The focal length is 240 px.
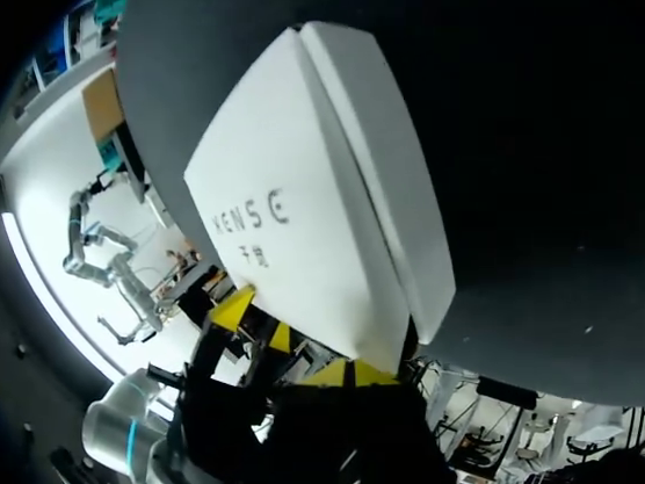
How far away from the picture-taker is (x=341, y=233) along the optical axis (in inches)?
3.21

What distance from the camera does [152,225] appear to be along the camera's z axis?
249.1cm

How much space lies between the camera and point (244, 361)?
333.8cm

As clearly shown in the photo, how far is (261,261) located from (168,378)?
0.118 metres

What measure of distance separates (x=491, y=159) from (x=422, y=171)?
2.9 centimetres

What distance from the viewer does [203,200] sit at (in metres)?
0.180

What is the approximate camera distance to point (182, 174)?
337 mm

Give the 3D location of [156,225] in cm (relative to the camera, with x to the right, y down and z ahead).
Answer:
(-209.5, -26.0, 253.1)

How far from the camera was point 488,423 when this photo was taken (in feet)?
5.411

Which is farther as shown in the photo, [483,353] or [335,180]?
[483,353]

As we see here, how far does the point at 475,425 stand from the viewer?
185.5 cm

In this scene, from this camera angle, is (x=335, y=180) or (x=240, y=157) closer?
(x=335, y=180)

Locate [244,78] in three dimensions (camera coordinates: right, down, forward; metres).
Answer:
(-0.034, -0.068, 0.080)

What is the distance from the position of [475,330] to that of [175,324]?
3442 mm

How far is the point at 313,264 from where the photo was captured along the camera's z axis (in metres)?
0.105

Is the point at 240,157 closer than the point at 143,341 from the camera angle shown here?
Yes

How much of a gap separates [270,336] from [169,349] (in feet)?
11.126
